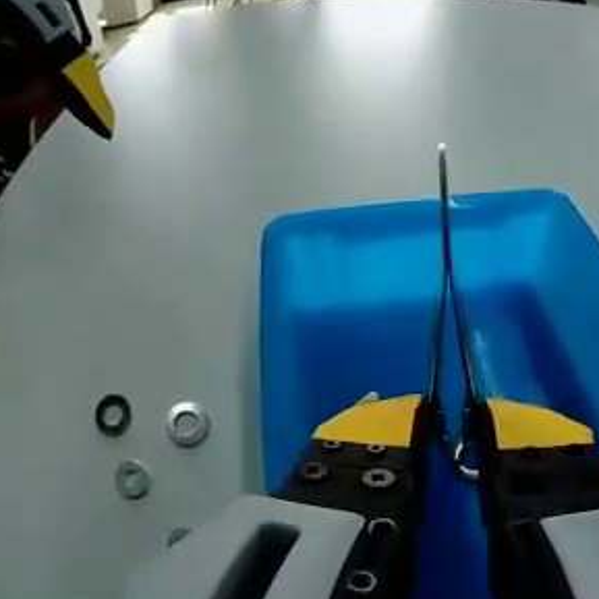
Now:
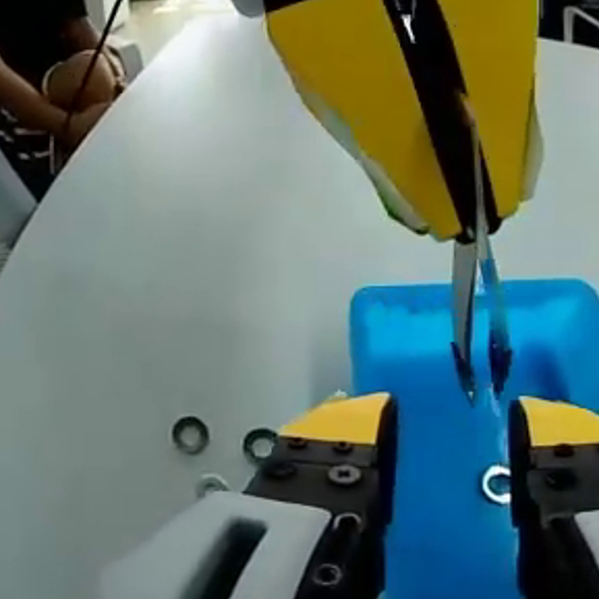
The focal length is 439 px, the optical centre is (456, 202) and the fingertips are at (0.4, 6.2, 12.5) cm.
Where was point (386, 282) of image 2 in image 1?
[309, 209]
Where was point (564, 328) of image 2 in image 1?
[541, 251]
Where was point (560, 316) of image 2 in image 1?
[534, 235]
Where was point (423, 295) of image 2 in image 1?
[358, 221]
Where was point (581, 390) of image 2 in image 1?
[570, 323]
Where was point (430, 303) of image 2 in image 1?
[367, 231]
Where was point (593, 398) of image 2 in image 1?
[585, 330]
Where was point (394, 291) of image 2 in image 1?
[319, 217]
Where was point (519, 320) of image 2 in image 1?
[481, 242]
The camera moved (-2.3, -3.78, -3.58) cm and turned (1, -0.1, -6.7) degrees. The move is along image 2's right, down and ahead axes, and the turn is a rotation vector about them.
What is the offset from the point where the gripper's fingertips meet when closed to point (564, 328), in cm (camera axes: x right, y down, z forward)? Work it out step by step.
Match in image 1: (541, 251)
Lens distortion: too large to triangulate
Estimated depth ≈ 22.5 cm
Right of the camera ≈ 5.8 cm
Down from the camera ≈ 6.8 cm
From the fingertips = (right, down, depth) − fingertips = (5.8, 6.8, 22.5) − (0.4, 6.2, 12.5) = (5.4, 0.6, 10.0) cm
Between the fingers? no
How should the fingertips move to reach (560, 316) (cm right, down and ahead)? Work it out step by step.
Match in image 1: (534, 235)
Lens distortion: too large to triangulate
Estimated depth ≈ 22.3 cm
Right of the camera ≈ 5.5 cm
Down from the camera ≈ 6.1 cm
From the fingertips = (right, down, depth) − fingertips = (5.5, 6.1, 22.3) − (0.4, 6.2, 12.5) = (5.1, -0.1, 9.8) cm
Between the fingers? no
